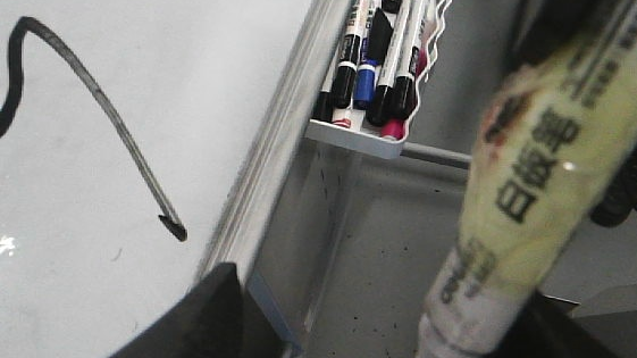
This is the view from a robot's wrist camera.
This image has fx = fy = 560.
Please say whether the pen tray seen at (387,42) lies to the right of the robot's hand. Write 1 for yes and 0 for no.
1

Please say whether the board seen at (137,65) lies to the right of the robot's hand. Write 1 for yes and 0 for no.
0

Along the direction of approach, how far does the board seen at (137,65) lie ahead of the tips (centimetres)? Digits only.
10.5

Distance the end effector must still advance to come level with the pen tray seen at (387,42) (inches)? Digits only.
15.0

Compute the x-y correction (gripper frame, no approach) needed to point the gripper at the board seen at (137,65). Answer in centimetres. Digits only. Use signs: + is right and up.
-8.0, 2.7

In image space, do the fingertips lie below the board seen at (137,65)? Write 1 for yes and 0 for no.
1

